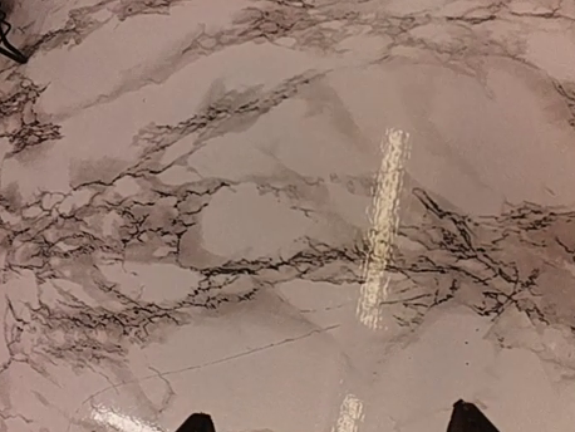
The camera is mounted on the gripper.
**From where the camera sits, does pixel (494, 13) lie nearer than pixel (526, 389)?**
no

**Pixel (526, 389) from pixel (494, 13), distance?**
214 millimeters

**Calculate the distance from pixel (521, 315) to pixel (43, 146).**
342 millimeters

